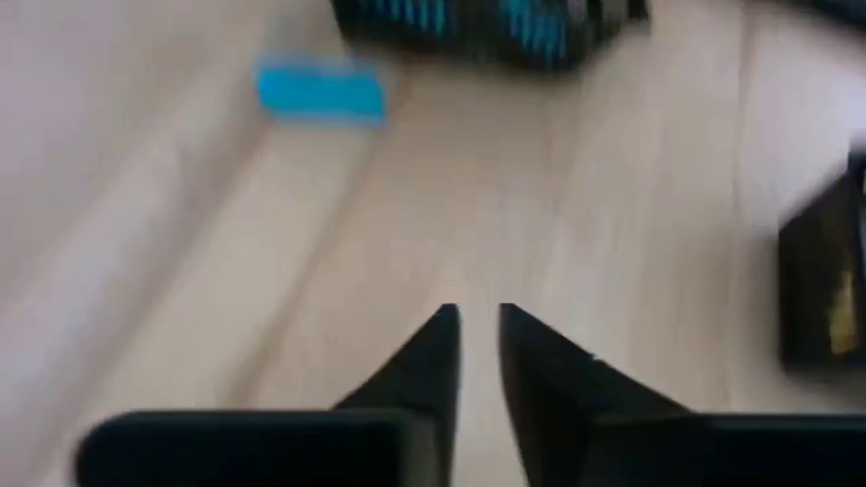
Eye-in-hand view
The actual length of the blue eraser at <311, 89> is close to 5.8 centimeters.
